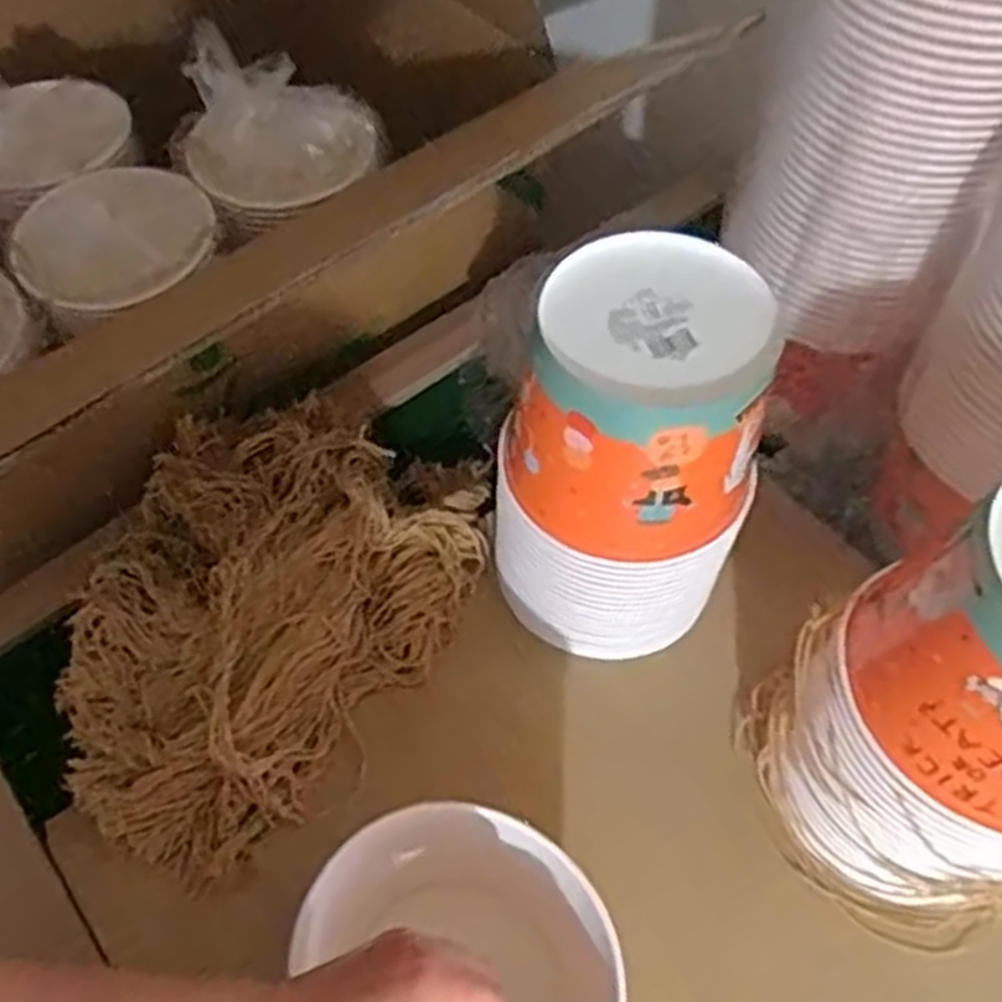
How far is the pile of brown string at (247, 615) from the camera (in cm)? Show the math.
Opposite edges: (363, 426), (122, 850)
Actual size ≈ 35.2 cm
Size in pixels = √((363 − 122)² + (850 − 426)²) = 488 px
Focal length ≈ 970 px
Depth = focal length × actual size ÷ size in pixels = 970 × 35.2 ÷ 488 = 70.0 cm
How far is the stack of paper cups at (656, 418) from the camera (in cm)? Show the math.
Opposite edges: (673, 232), (596, 660)
Actual size ≈ 28.1 cm
Size in pixels = √((673 − 596)² + (660 − 232)²) = 435 px
Depth = focal length × actual size ÷ size in pixels = 970 × 28.1 ÷ 435 = 62.7 cm
